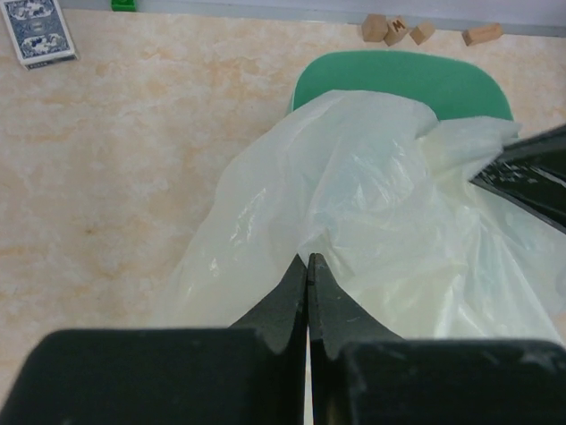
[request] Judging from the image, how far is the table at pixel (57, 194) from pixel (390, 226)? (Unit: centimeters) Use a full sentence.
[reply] The distance from the table at pixel (57, 194) to pixel (390, 226) is 45 cm.
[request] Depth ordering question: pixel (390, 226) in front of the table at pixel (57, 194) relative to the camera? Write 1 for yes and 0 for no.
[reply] 1
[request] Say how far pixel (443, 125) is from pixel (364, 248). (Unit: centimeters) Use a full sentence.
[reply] The 3D distance between pixel (443, 125) and pixel (364, 248) comes to 11 cm.
